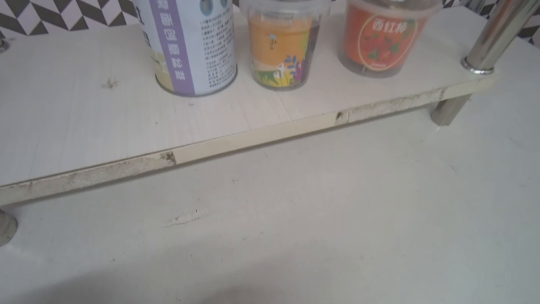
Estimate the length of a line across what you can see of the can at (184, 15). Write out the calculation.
True span ≈ 6.6 cm
Edge pixels: (138, 19), (232, 12)
Span in the image = sqrt((232 - 138)^2 + (19 - 12)^2) = 94 px
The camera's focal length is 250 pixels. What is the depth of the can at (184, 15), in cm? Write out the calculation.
Depth = focal length * true span / span in the image = 250 * 6.6 / 94 = 17.6 cm
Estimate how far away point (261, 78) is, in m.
0.220
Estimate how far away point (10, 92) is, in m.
0.210
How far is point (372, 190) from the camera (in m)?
0.247
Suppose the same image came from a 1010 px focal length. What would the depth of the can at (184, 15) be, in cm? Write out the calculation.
Depth = focal length * true span / span in the image = 1010 * 6.6 / 94 = 70.9 cm
